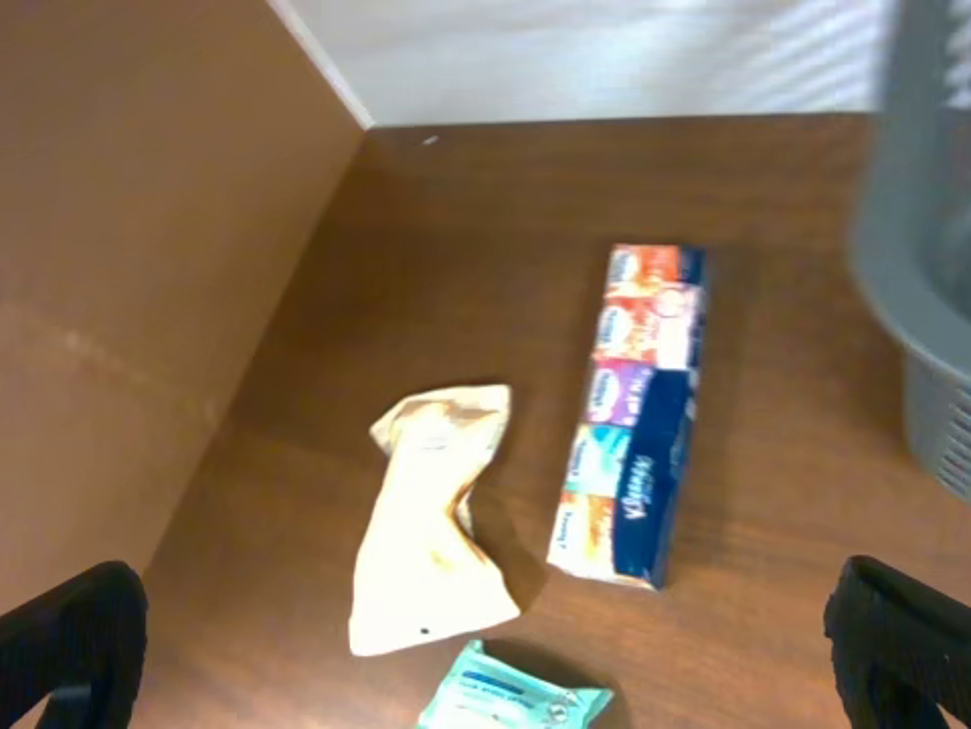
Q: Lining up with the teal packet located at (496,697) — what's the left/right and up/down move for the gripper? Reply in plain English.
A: 1 cm to the left and 33 cm down, then it's aligned.
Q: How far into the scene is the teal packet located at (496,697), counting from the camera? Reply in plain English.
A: 45 cm from the camera.
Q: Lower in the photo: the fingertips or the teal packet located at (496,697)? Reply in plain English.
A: The teal packet located at (496,697) is lower in the photo.
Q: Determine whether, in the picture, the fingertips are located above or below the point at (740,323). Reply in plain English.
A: In the picture, the fingertips are below the point at (740,323).
